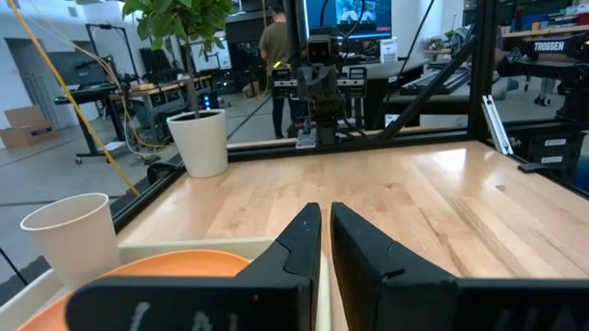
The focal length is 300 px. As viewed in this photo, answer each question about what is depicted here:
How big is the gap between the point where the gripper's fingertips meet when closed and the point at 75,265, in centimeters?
36.3

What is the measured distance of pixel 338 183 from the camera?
598 mm

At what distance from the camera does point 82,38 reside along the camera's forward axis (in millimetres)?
5031

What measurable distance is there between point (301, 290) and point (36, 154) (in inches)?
265.73

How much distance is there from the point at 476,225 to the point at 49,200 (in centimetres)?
387.5

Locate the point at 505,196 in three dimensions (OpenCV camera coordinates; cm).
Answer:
(33.6, 4.5, 47.5)

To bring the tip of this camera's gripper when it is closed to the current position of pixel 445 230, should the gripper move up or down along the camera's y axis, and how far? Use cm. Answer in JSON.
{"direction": "down", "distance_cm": 6.7}

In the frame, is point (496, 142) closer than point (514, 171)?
No

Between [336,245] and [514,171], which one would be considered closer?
[336,245]

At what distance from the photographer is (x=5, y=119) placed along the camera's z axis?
505.1 cm

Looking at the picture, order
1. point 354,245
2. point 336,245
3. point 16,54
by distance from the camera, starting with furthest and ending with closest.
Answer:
point 16,54 → point 336,245 → point 354,245

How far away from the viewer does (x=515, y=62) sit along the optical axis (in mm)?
930

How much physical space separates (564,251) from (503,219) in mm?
79

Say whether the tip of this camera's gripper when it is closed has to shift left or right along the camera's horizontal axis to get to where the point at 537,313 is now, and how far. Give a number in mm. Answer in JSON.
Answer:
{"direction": "right", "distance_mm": 19}

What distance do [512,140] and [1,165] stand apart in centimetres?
640.0

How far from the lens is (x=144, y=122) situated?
480.2 cm

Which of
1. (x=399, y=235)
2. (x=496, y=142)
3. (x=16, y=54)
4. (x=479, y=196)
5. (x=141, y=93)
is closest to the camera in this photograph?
(x=399, y=235)

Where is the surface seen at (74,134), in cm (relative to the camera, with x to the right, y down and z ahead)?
(-422.1, -63.3, 558.3)

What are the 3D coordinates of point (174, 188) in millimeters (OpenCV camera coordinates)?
(-277, 47, 672)

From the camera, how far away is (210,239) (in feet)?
1.391

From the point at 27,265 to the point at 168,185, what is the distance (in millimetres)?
2118

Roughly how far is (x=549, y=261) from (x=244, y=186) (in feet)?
1.676

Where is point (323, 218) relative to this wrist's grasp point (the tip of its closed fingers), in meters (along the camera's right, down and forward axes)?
(0.033, 0.063, 0.376)

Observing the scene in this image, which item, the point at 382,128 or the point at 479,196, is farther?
the point at 382,128

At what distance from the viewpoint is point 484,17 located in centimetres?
64.3

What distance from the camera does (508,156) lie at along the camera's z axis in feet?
2.033

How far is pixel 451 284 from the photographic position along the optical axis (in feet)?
0.120
